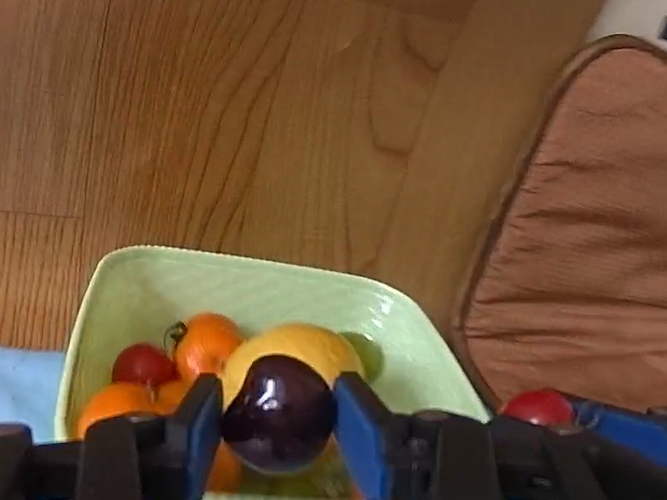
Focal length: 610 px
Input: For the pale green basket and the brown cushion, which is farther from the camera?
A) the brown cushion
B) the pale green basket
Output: A)
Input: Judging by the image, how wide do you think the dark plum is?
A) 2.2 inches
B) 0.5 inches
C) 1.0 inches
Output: C)
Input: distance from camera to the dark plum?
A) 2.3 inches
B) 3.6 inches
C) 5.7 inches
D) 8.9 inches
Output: C)
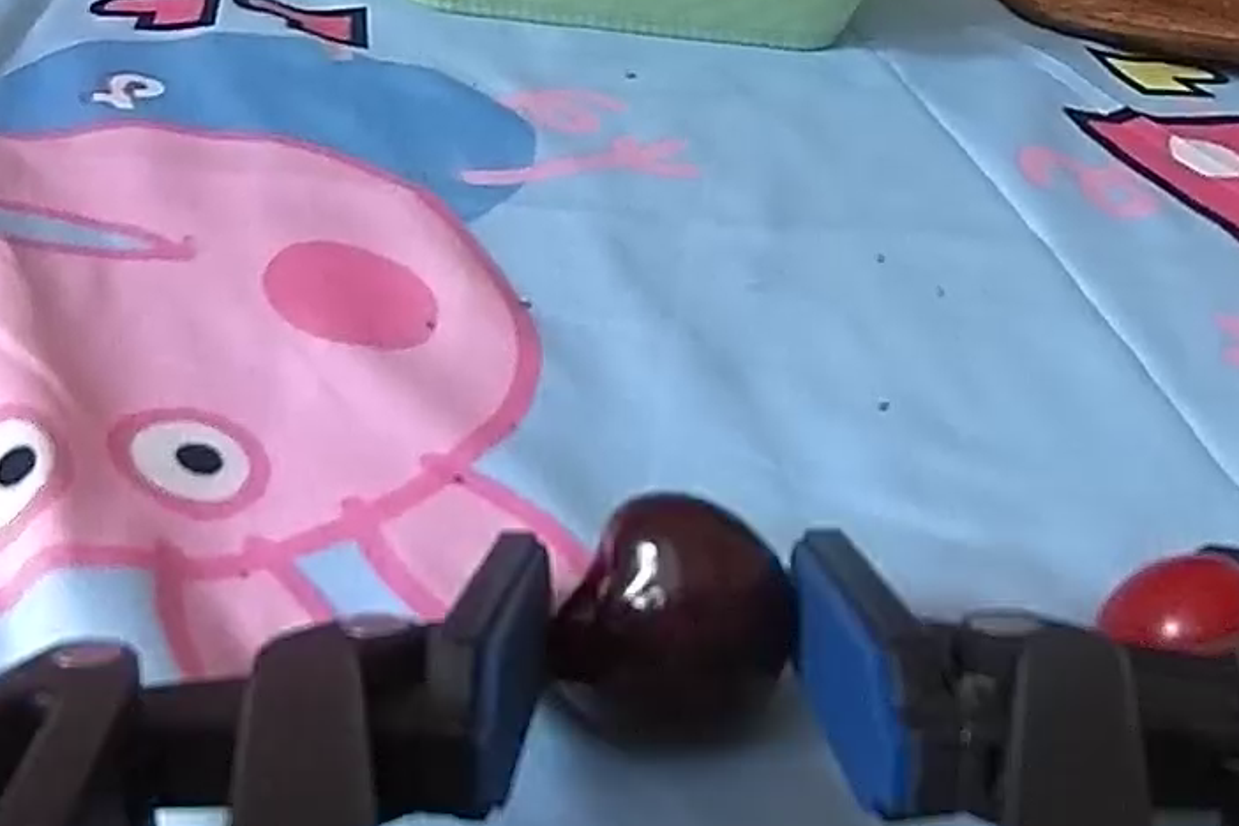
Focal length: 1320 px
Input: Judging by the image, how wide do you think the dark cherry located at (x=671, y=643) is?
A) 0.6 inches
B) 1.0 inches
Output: B)
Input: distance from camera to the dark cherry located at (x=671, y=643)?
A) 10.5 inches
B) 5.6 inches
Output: B)
